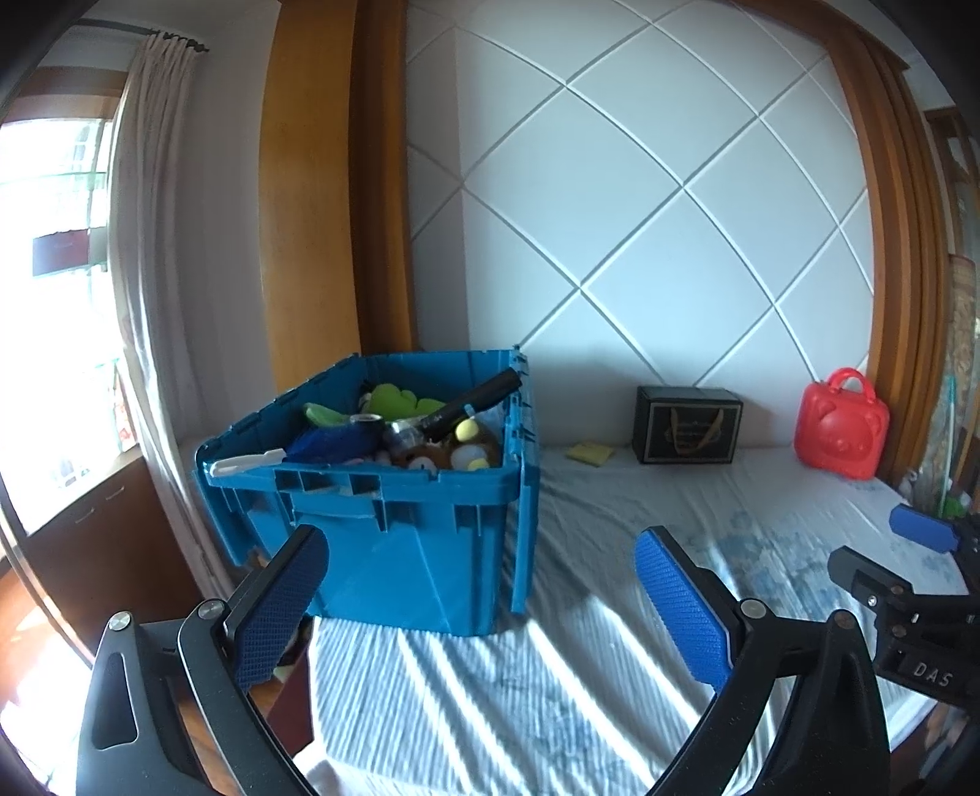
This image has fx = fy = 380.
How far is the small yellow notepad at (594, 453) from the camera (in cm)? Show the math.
Actual span ≈ 10.4 cm
Edge pixels: (572, 447), (609, 458)
Span in the image = sqrt((609 - 572)^2 + (458 - 447)^2) = 39 px
Distance = focal length * actual span / span in the image = 380 * 10.4 / 39 = 101.3 cm
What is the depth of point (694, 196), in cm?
76.0
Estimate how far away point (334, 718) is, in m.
0.334
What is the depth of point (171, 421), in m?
1.082
